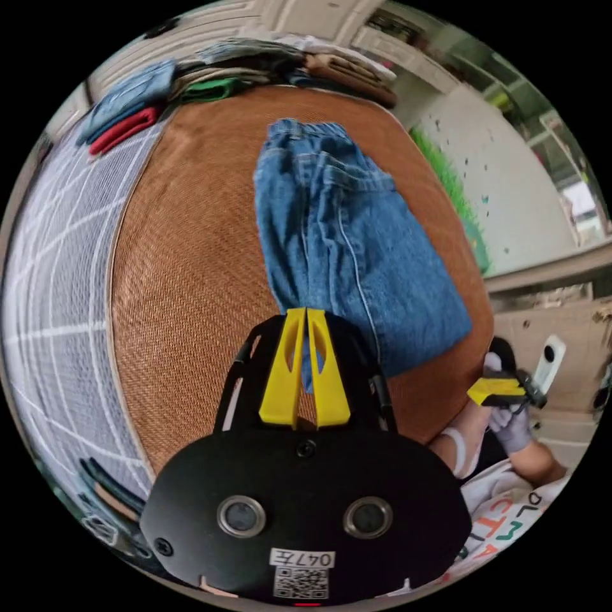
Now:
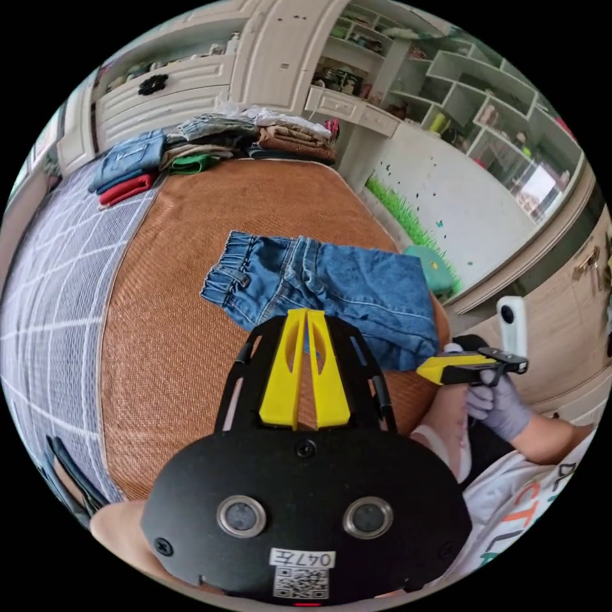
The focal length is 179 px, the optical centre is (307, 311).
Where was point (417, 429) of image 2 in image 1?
[446, 431]
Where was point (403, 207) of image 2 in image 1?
[448, 168]
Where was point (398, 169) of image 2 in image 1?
[449, 129]
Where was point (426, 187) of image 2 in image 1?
[477, 157]
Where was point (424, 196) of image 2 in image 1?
[473, 165]
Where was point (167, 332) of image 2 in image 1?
[208, 345]
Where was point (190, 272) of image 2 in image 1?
[227, 248]
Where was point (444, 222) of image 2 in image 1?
[489, 199]
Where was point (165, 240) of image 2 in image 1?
[180, 194]
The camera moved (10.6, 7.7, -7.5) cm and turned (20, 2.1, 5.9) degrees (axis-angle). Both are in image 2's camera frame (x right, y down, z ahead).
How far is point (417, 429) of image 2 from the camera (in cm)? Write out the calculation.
In image 1: (446, 431)
Lens distortion: too large to triangulate
Estimated depth ≈ 22.4 cm
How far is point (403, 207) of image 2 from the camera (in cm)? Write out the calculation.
In image 1: (448, 168)
Lens distortion: too large to triangulate
Estimated depth ≈ 134.3 cm
